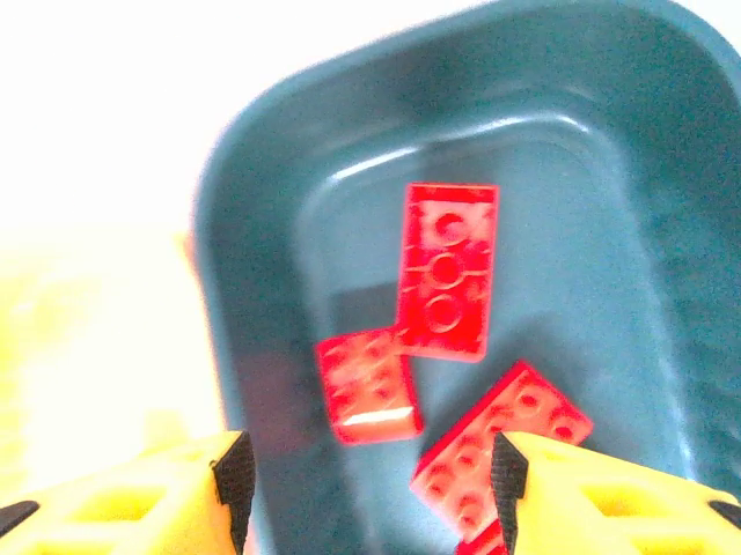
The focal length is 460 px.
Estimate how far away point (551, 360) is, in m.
0.18
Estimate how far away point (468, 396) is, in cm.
19.0
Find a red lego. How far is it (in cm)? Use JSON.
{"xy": [364, 367], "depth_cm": 17.8}
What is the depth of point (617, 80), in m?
0.14
